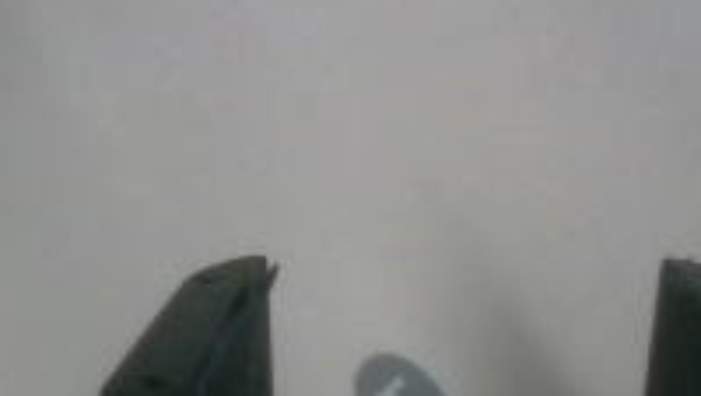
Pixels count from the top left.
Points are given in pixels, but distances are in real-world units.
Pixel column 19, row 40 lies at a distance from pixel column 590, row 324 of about 15.7 centimeters.
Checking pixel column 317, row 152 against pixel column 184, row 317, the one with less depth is pixel column 184, row 317.
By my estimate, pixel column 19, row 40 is 20.3 centimeters from the camera.
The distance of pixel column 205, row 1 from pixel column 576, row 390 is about 12.6 centimeters.
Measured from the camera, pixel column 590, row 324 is 14.3 centimeters away.
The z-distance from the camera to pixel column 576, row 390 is 13.9 centimeters.
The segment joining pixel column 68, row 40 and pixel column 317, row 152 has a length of 7.5 centimeters.
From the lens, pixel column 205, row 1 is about 19.2 centimeters away.
